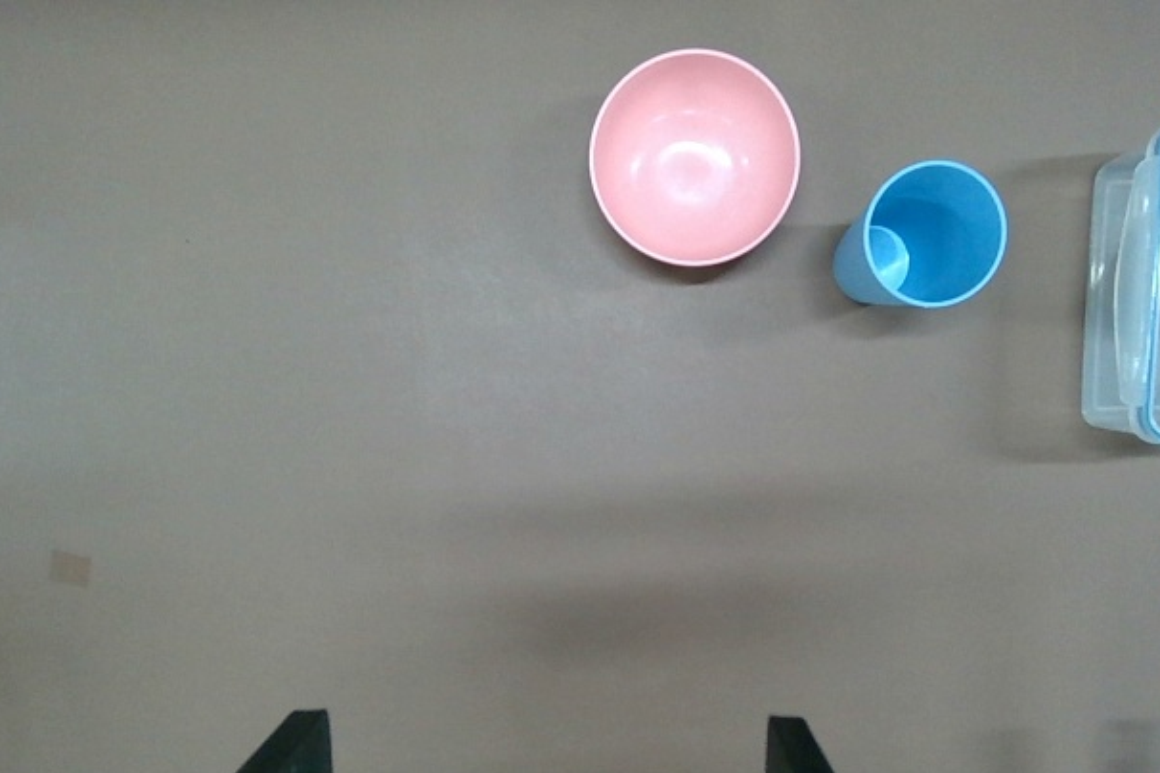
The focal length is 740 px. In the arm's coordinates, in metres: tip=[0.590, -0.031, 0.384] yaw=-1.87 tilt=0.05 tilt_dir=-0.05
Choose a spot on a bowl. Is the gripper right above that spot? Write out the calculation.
Bowl: at (695, 138)
Where the gripper would land: (590, 506)
Error right in the image ≈ 0.075 m
Error up in the image ≈ 0.255 m
Image right, in the arm's axes = (cos(yaw), sin(yaw)) = (cos(-1.87), sin(-1.87)) = (-0.295, -0.956)
Image up, in the arm's axes = (-sin(yaw), cos(yaw)) = (0.956, -0.295)
Move = error right · image right + error up · image up = 0.075 · (-0.295, -0.956) + 0.255 · (0.956, -0.295) = (0.222, -0.147) m
Goal = tip + move = (0.590, -0.031) + (0.222, -0.147) = (0.812, -0.178) m
Distance to move = √(0.222² + (-0.147)²) = 0.266 m
Lined up (within 0.02 m)? 0.266 ≥ 0.02, so no
